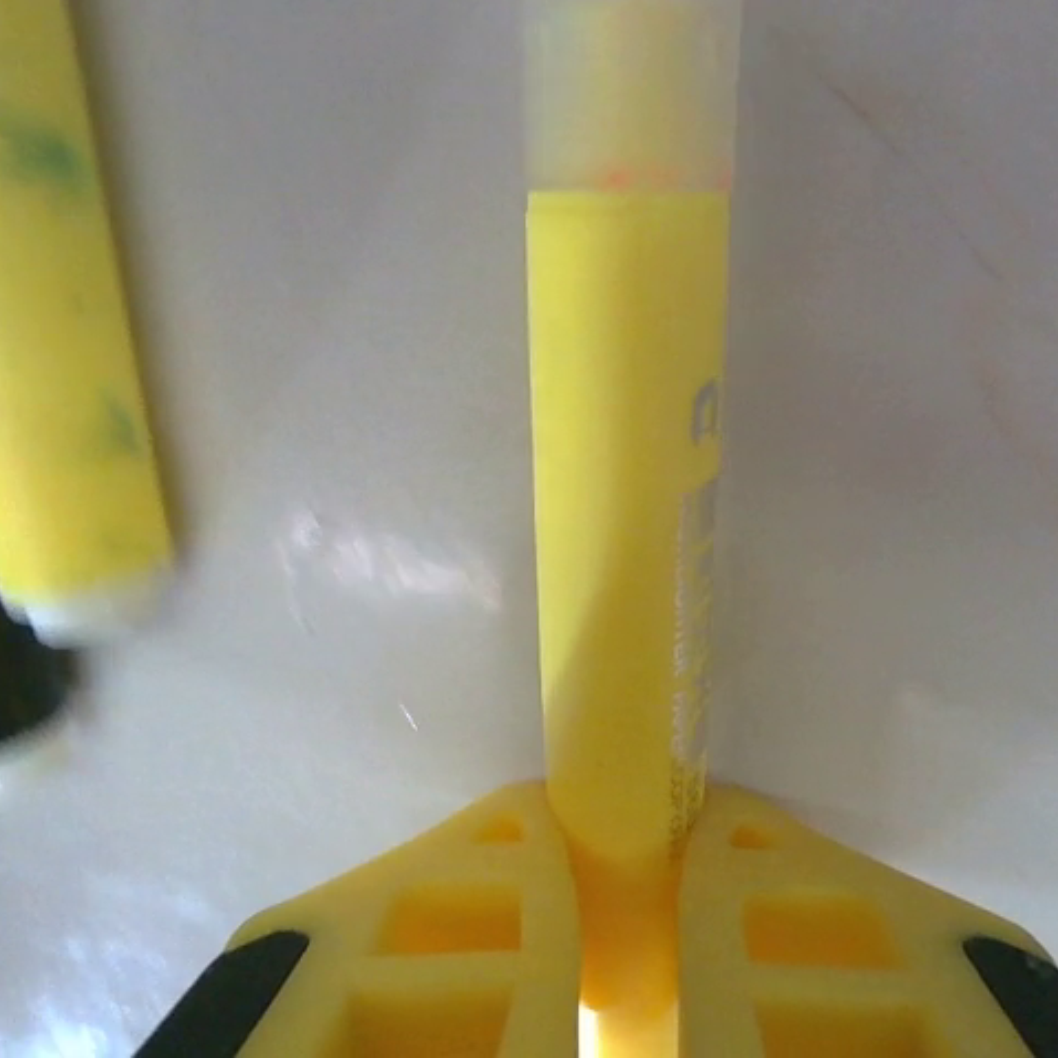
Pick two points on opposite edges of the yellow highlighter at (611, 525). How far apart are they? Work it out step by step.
Physical size ≈ 1.5 cm
Opposite edges: (538, 524), (712, 527)
Apparent size = √((712 - 538)² + (527 - 524)²) = 174 px
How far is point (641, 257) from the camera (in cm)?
6.3
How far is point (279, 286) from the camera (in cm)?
8.1
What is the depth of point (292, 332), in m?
0.082
